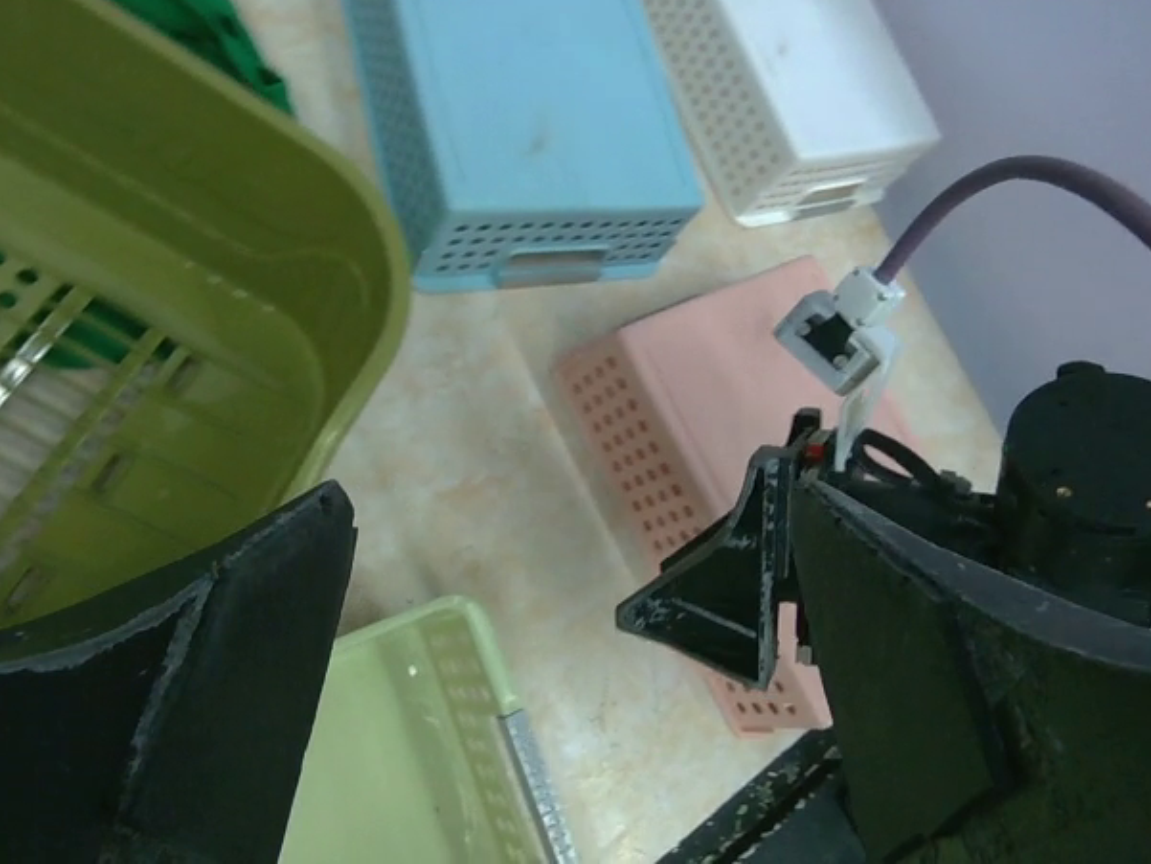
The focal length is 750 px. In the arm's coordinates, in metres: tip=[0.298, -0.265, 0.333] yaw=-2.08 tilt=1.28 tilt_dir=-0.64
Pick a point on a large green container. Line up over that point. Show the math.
Large green container: pixel (179, 274)
Spot straight below the gripper: (384, 621)
Offset right in the image ≈ -0.127 m
Offset up in the image ≈ 0.188 m
Image right, in the arm's axes = (cos(yaw), sin(yaw)) = (cos(-2.08), sin(-2.08)) = (-0.487, -0.873)
Image up, in the arm's axes = (-sin(yaw), cos(yaw)) = (0.873, -0.487)
Move = offset right × image right + offset up × image up = -0.127 × (-0.487, -0.873) + 0.188 × (0.873, -0.487) = (0.226, 0.019) m
Goal = tip + move = (0.298, -0.265) + (0.226, 0.019) = (0.524, -0.246) m
Distance to move = √(0.226² + 0.019²) = 0.227 m
Lined up to begin with (within 0.02 m)? 0.227 ≥ 0.02, so no
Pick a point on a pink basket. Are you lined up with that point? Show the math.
Pink basket: pixel (680, 393)
Spot straight below the gripper: (384, 621)
Offset right in the image ≈ 0.165 m
Offset up in the image ≈ 0.141 m
Image right, in the arm's axes = (cos(yaw), sin(yaw)) = (cos(-2.08), sin(-2.08)) = (-0.487, -0.873)
Image up, in the arm's axes = (-sin(yaw), cos(yaw)) = (0.873, -0.487)
Move = offset right × image right + offset up × image up = 0.165 × (-0.487, -0.873) + 0.141 × (0.873, -0.487) = (0.043, -0.213) m
Goal = tip + move = (0.298, -0.265) + (0.043, -0.213) = (0.341, -0.478) m
Distance to move = √(0.043² + (-0.213)²) = 0.217 m
Lined up (within 0.02 m)? 0.217 ≥ 0.02, so no
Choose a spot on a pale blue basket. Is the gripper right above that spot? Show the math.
Pale blue basket: pixel (535, 163)
Spot straight below the gripper: (384, 621)
Offset right in the image ≈ 0.064 m
Offset up in the image ≈ 0.277 m
Image right, in the arm's axes = (cos(yaw), sin(yaw)) = (cos(-2.08), sin(-2.08)) = (-0.487, -0.873)
Image up, in the arm's axes = (-sin(yaw), cos(yaw)) = (0.873, -0.487)
Move = offset right × image right + offset up × image up = 0.064 × (-0.487, -0.873) + 0.277 × (0.873, -0.487) = (0.211, -0.191) m
Goal = tip + move = (0.298, -0.265) + (0.211, -0.191) = (0.509, -0.456) m
Distance to move = √(0.211² + (-0.191)²) = 0.285 m
Lined up (within 0.02 m)? 0.285 ≥ 0.02, so no
